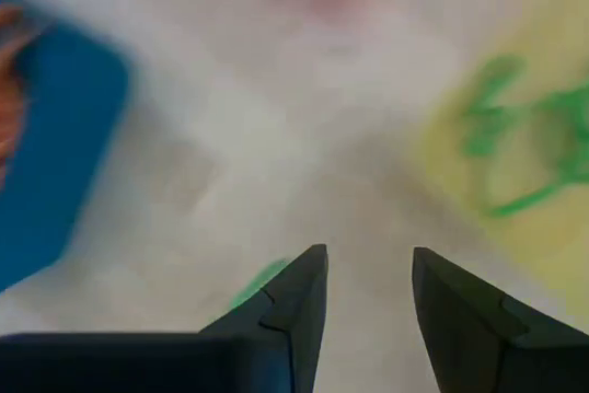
Query: What's the camera's distance to the cut-off blue basket located at (x=73, y=72) in cm? Format: JSON
Result: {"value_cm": 22.7}
Query: Is the tool tip left of the cut-off blue basket located at (x=73, y=72)? Format: JSON
Result: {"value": false}
